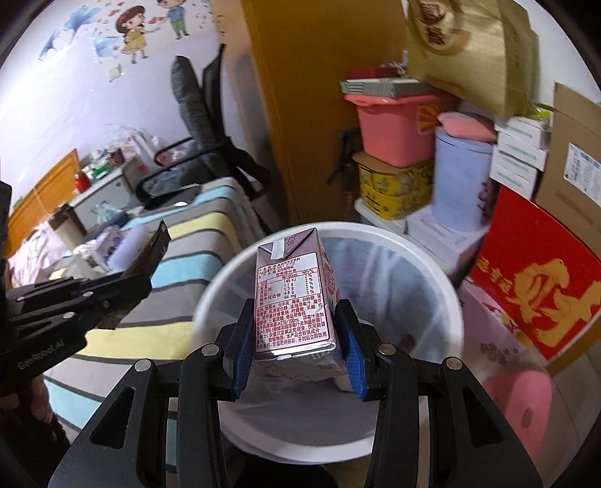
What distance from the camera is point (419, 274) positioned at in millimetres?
206

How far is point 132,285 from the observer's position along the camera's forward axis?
0.121 m

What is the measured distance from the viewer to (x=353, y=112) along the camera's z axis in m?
0.612

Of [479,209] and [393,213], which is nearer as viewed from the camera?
[479,209]

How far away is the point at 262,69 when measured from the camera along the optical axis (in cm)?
47.5

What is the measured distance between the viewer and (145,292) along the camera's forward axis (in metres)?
0.131

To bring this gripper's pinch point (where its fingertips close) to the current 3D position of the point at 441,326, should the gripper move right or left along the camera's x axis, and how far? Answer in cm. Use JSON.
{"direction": "right", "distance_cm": 12.3}

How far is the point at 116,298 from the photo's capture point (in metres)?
0.107

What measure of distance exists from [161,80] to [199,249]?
1279mm

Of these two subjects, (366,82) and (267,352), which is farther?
(366,82)

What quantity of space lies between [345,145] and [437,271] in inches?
23.31

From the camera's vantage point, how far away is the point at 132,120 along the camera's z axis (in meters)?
0.929

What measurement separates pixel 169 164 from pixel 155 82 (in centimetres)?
92.3

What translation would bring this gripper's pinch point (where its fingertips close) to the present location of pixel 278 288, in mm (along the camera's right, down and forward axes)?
(-9, -19, -25)

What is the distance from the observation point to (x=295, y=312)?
9.4 cm

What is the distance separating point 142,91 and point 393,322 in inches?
59.95

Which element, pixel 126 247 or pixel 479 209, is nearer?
pixel 126 247

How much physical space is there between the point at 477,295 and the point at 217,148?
0.829m

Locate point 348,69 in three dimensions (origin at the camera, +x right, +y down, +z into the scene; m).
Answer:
(0.158, -0.530, 0.519)

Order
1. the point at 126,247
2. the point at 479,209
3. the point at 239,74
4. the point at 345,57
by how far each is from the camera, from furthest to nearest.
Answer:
the point at 239,74 > the point at 345,57 > the point at 479,209 > the point at 126,247

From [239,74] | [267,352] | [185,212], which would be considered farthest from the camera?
[239,74]

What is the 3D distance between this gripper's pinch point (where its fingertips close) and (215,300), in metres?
0.122

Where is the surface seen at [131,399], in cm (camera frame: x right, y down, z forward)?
(-5.3, 4.9, 4.9)

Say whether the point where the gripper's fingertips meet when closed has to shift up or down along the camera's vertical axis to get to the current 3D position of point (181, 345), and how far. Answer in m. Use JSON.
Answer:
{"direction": "down", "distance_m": 0.055}

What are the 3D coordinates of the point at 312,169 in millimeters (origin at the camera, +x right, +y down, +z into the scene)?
(55, -251, 697)

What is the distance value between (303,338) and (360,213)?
79.0 cm

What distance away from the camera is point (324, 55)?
477mm
